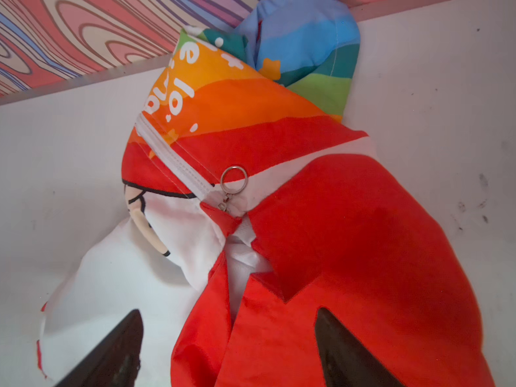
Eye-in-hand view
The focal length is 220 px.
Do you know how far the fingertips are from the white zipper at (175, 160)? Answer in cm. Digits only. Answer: 14
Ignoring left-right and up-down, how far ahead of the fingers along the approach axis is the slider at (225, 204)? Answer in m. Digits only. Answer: 0.09
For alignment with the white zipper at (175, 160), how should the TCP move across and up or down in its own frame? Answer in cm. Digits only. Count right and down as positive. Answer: [-5, -3]
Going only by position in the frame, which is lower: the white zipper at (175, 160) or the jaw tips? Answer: the jaw tips
